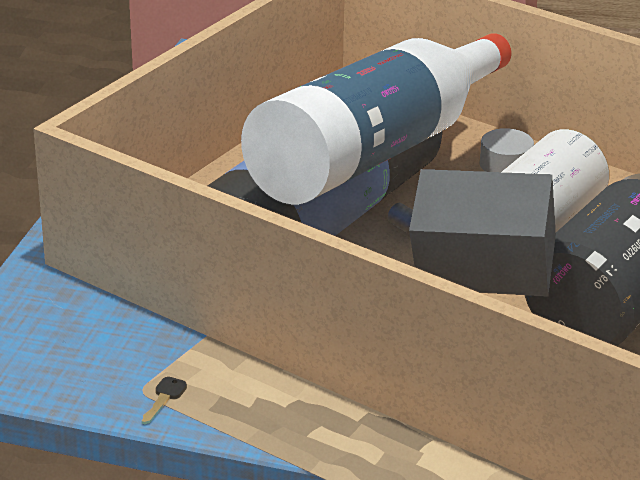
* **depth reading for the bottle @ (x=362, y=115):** 1.3 m
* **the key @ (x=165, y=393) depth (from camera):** 1.2 m
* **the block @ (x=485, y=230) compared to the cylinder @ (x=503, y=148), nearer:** The block
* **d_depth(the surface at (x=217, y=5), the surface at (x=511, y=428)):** 1.5 m
